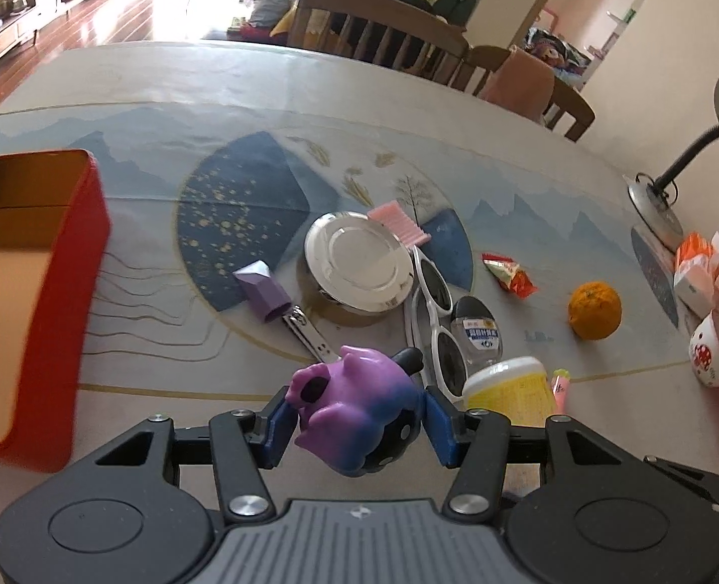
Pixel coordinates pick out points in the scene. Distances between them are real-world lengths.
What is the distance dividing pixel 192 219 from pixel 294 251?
7.9cm

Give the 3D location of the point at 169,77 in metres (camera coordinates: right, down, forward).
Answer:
(-0.215, -0.247, 0.340)

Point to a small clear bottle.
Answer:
(476,327)

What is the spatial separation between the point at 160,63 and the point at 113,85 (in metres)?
0.073

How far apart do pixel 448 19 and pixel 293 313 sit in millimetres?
2063

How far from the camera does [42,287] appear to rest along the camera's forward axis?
0.420ft

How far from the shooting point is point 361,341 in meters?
0.240

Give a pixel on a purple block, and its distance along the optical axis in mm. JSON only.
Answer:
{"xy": [261, 292], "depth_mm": 219}

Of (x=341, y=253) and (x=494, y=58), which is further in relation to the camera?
(x=494, y=58)

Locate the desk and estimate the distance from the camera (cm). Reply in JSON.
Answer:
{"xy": [162, 362], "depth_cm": 19.1}

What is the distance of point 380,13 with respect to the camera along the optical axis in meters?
0.758

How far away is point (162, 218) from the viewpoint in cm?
24.2

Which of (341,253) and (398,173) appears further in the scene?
(398,173)

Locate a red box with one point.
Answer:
(27, 292)

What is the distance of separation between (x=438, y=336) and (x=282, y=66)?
39.2 centimetres

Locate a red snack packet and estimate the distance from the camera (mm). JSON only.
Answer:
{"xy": [509, 276], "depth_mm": 295}

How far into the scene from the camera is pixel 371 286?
232 mm

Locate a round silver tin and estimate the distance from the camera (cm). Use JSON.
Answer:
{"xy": [358, 261], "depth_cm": 23.7}

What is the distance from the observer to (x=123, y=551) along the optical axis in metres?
0.041

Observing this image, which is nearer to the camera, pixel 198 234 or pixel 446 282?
pixel 198 234

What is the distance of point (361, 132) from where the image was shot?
1.219ft

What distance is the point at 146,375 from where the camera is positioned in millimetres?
184

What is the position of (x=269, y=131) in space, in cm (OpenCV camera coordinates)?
(-8.5, -15.3, 32.9)
